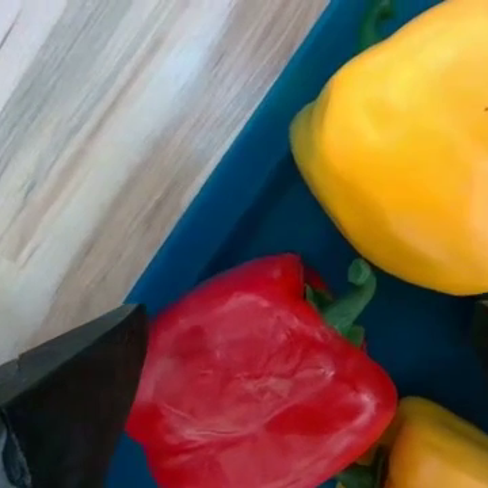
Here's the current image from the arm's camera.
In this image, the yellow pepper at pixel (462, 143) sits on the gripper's right.
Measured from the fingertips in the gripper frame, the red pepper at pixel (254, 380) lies 0.01 meters left, 0.02 meters down and 0.01 meters forward.
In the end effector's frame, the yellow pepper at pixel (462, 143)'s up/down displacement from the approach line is 0.04 meters up.
